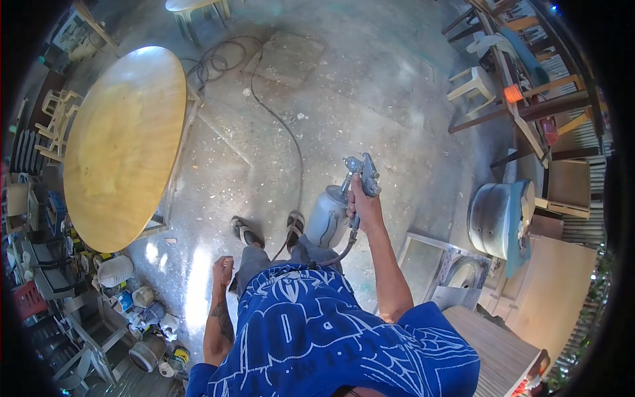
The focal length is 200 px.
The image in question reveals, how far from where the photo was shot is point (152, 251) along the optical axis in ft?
3.705

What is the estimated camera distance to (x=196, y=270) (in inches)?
46.04

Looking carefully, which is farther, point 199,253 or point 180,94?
point 199,253

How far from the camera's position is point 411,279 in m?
1.363

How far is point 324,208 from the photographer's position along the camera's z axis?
50.2cm

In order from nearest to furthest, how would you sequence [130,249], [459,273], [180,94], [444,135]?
1. [180,94]
2. [130,249]
3. [444,135]
4. [459,273]

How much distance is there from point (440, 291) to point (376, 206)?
86.3cm

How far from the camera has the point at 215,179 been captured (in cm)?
119.1

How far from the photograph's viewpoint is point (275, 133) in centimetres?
122.3

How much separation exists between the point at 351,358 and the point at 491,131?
7.916ft

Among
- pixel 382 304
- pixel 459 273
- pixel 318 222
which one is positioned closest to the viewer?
pixel 382 304

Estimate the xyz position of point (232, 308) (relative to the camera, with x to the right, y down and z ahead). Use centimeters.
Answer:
(-21.0, 27.9, 45.7)

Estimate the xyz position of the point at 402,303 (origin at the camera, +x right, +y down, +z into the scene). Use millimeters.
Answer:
(189, 207, 354)

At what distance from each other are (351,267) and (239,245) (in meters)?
0.755

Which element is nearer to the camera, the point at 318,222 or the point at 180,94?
the point at 318,222

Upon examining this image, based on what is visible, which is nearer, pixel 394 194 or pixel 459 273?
pixel 394 194

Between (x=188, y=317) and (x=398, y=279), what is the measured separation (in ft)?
5.297

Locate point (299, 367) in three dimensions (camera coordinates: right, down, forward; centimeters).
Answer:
(-1.3, 17.4, 16.2)

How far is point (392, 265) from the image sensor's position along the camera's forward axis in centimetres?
38.0

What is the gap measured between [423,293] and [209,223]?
1.748m

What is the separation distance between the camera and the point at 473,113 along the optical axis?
1356 mm

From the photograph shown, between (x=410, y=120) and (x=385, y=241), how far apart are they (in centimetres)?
129.2

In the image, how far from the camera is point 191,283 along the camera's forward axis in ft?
3.893
